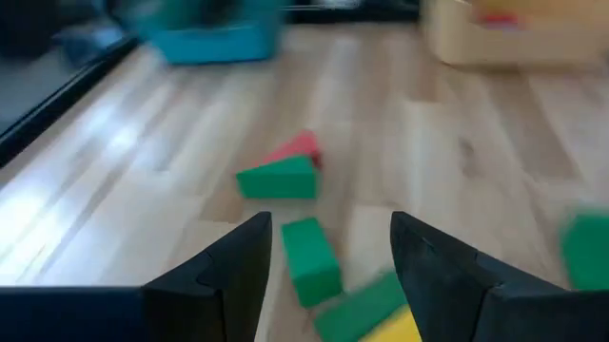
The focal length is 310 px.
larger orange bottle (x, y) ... no larger orange bottle in view
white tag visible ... no
can see the green block ... yes
